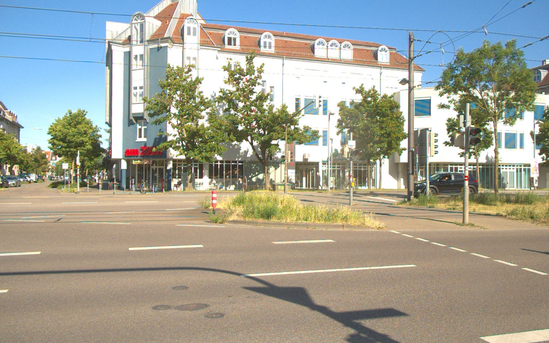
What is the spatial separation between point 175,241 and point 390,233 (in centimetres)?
540

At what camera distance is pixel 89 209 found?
2006 centimetres

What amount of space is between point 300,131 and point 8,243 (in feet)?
121

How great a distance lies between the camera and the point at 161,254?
8.84m

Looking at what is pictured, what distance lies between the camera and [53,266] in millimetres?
7615

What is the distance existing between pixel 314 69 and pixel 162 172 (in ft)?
66.5

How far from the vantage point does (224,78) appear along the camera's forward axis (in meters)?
49.8

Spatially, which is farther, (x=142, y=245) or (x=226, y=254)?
(x=142, y=245)

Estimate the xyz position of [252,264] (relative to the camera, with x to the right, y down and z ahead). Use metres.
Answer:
(-0.36, 1.45, 7.79)

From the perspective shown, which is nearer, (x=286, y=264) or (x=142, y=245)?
(x=286, y=264)

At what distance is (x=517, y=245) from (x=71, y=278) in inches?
346

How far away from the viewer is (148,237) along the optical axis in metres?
11.0

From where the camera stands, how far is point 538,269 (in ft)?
25.3

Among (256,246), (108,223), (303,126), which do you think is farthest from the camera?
(303,126)

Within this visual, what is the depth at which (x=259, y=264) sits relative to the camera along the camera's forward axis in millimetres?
7884

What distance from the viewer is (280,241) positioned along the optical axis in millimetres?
10445

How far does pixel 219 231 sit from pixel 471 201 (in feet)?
50.7

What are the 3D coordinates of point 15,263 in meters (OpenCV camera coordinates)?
(-4.25, 1.43, 7.85)

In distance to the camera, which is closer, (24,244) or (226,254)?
(226,254)

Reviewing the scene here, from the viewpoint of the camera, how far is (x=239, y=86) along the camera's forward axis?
5023cm

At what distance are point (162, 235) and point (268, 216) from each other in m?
3.41

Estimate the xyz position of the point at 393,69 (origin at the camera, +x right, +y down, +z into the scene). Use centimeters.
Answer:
(1414, -1156, 5634)

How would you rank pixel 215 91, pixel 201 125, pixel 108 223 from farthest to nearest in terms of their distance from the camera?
pixel 215 91 → pixel 201 125 → pixel 108 223
